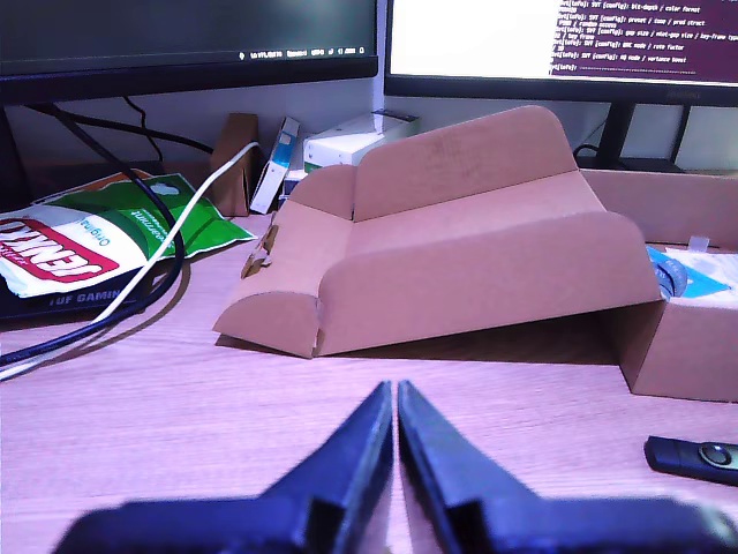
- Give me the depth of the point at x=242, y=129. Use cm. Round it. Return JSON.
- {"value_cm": 58}
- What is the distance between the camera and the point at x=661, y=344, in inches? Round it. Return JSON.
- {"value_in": 12}
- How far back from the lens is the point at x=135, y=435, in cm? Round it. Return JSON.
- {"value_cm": 28}
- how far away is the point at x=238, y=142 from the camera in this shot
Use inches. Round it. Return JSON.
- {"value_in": 22}
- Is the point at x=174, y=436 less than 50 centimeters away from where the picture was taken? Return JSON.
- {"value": true}
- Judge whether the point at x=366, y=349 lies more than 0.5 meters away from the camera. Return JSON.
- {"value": false}
